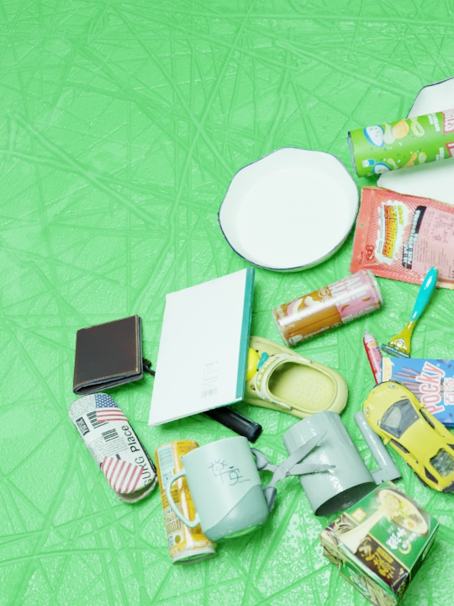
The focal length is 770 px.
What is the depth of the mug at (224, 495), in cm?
92.2
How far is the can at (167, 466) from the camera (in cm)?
96.7
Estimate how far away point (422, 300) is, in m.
1.016
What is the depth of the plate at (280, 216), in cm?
112.9
